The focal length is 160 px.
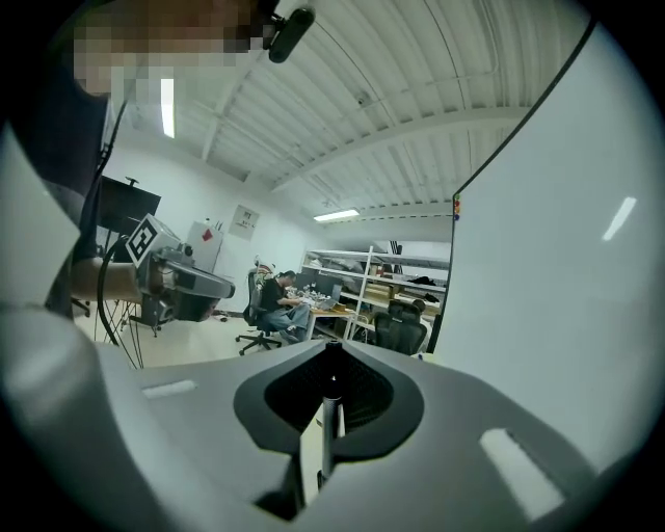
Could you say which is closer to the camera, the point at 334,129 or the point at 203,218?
the point at 334,129

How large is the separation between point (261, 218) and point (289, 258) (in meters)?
1.04

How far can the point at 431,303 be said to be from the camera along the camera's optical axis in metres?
1.85

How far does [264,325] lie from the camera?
1697mm

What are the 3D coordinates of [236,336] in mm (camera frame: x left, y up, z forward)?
(1442, -1055, 1972)

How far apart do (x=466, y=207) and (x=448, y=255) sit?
154.58 inches

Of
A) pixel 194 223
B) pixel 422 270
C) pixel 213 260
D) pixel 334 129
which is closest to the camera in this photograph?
pixel 334 129

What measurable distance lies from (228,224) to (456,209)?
10.200 ft

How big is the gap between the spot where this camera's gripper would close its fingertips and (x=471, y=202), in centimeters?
71.2

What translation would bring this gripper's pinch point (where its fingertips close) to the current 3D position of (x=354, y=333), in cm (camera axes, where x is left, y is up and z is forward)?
(-36.1, -114.4, 248.9)

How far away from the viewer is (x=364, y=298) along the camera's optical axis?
8.395 ft

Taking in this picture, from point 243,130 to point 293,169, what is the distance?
3.311ft

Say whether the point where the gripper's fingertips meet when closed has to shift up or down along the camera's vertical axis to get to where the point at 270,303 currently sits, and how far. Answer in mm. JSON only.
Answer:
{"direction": "down", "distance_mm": 437}

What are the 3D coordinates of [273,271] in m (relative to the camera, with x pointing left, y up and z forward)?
(0.875, -0.105, 2.176)

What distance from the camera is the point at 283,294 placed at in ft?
7.01

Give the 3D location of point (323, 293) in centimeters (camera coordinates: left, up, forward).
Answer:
(19.2, -51.5, 273.8)

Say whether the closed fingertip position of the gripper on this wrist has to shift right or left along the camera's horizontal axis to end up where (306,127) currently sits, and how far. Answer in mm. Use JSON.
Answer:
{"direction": "left", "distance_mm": 334}

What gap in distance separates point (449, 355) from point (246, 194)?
11.312 feet

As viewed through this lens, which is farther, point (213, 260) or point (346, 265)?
point (346, 265)

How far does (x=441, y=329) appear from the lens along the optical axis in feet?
1.76

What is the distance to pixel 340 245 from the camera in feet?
14.43

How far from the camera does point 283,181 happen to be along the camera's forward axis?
2.61 m

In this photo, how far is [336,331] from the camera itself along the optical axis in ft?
9.36

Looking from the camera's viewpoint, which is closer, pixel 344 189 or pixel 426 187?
pixel 426 187

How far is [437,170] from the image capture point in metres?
1.62

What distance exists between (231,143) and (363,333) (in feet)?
12.57

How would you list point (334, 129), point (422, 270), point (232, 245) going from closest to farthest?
point (334, 129) < point (232, 245) < point (422, 270)
